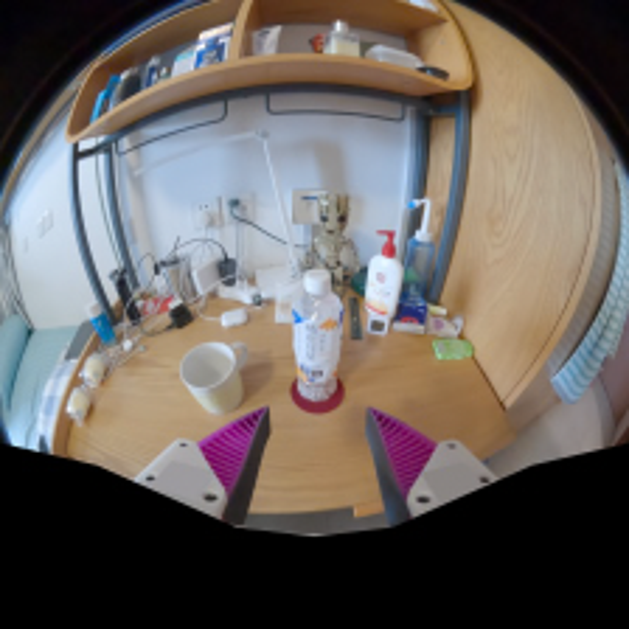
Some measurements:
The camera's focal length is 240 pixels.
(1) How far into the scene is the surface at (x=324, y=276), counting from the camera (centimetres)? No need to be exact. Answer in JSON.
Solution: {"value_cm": 25}
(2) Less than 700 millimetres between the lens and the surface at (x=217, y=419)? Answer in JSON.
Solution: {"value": true}
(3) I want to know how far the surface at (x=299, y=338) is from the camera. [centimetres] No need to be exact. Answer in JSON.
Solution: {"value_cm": 28}
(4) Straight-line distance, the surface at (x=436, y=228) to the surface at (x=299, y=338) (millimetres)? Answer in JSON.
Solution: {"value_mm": 448}
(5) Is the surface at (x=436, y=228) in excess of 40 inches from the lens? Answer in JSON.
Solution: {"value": false}
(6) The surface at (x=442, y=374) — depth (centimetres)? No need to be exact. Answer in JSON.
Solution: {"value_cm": 39}
